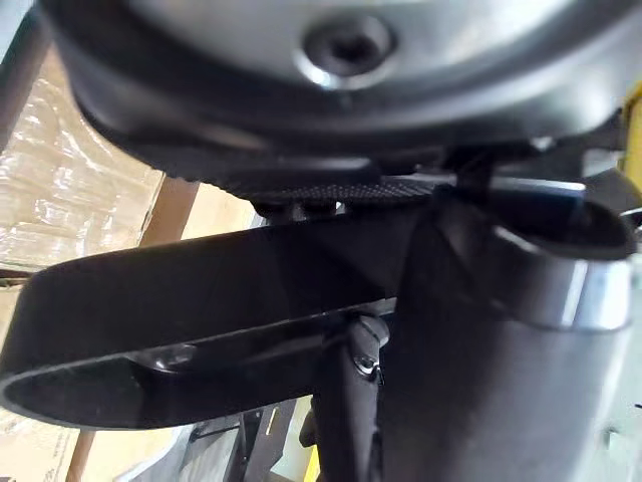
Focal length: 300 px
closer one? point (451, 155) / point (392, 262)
Pretty sure it's point (451, 155).
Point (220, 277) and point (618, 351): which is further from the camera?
I'd go with point (220, 277).
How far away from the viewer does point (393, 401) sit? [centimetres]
Roughly 7.4 centimetres.
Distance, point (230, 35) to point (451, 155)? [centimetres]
That's roughly 4.1 centimetres.
